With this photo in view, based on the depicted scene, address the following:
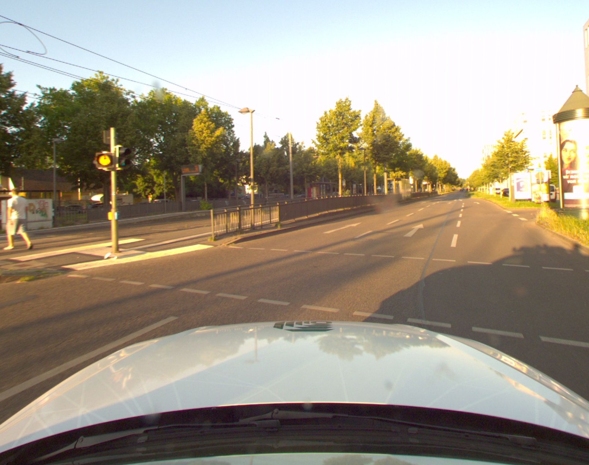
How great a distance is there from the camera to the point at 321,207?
19302mm

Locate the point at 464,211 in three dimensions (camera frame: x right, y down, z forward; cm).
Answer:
(1248, -159, 2610)

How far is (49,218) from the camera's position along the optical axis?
60.0ft

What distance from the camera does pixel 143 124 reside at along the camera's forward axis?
4184cm

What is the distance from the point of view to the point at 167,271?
24.0ft

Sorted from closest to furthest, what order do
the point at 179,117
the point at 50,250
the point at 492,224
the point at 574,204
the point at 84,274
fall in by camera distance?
the point at 84,274 → the point at 50,250 → the point at 574,204 → the point at 492,224 → the point at 179,117

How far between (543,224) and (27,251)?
1797 cm

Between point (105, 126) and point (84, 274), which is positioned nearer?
point (84, 274)

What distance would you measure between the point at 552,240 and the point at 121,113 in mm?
35567

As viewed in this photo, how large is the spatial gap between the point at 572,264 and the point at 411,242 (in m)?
4.00

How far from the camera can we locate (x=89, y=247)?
1029cm

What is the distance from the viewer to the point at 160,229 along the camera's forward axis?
15.9m

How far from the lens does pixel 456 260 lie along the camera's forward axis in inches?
313

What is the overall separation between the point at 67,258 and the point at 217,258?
11.7ft

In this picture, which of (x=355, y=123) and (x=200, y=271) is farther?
(x=355, y=123)

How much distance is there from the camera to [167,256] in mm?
9273

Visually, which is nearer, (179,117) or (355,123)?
(355,123)

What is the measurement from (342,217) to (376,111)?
16.0m

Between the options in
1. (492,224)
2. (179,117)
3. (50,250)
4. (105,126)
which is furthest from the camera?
(179,117)

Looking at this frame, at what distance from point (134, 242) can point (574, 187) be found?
16161 millimetres

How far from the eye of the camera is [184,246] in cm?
1047

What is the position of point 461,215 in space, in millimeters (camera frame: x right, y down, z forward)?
(10202, -1036, 21733)

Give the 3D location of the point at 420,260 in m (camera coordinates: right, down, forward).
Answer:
(2.77, 0.59, 7.98)
